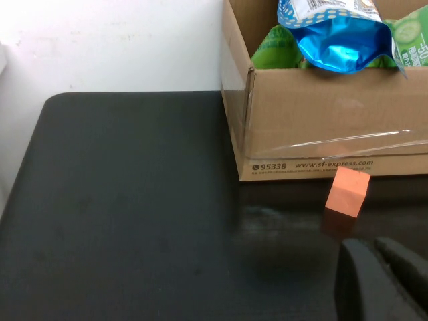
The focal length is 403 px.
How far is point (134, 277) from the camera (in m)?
0.394
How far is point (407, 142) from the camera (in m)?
0.473
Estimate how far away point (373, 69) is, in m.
0.403
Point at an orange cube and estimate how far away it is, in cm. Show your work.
Location: (348, 193)
Edges: (341, 213), (355, 170)
Apparent size = sqrt((355 - 341)^2 + (213 - 170)^2) = 45 px
Actual size ≈ 5.2 cm
Distance = focal length * actual size / apparent size = 403 * 5.2 / 45 = 46.6 cm
